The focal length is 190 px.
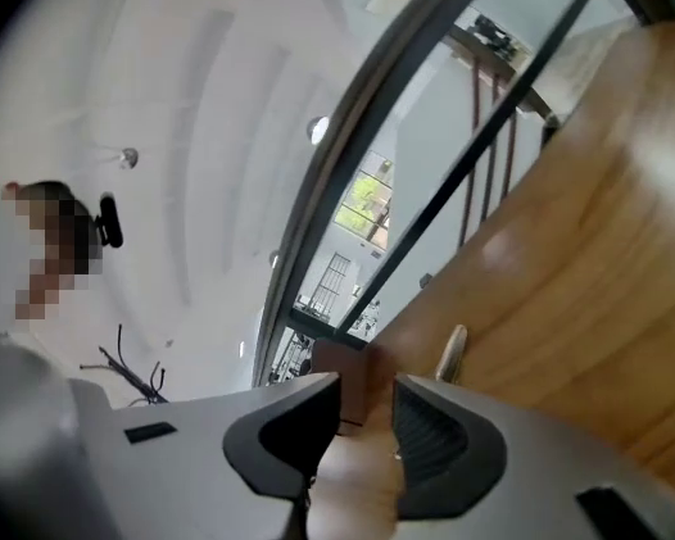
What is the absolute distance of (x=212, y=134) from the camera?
254.9 cm

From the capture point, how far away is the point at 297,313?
62.5 cm

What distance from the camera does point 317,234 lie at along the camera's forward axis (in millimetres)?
427

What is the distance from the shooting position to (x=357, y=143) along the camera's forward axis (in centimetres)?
31.8

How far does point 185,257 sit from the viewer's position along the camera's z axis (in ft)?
10.916
